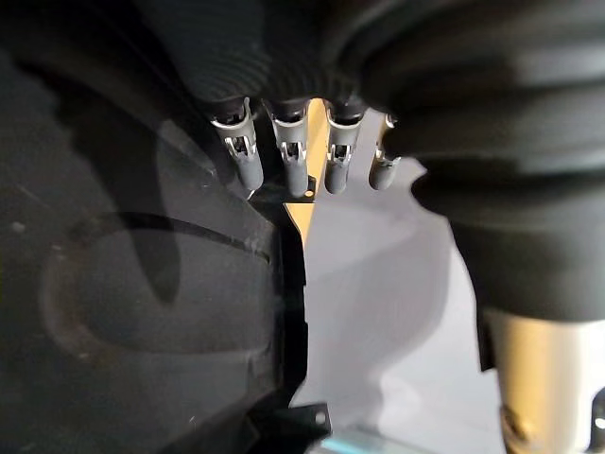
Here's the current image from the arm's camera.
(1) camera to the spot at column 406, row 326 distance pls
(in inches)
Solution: 26.3 in
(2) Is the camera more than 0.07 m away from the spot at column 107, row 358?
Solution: Yep
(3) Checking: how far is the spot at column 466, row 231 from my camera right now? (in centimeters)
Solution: 7.7 cm
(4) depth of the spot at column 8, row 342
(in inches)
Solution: 2.6 in
